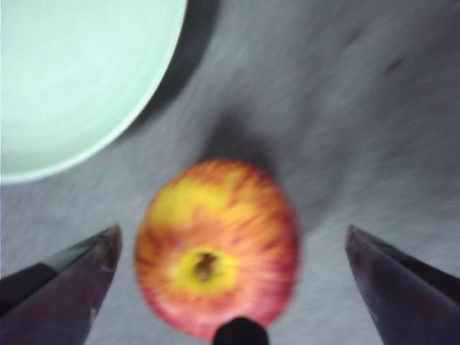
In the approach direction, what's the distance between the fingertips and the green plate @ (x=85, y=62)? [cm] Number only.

6.2

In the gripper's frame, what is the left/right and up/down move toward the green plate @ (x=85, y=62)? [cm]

7.7 left, 6.4 up

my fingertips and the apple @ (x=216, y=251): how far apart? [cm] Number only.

1.7

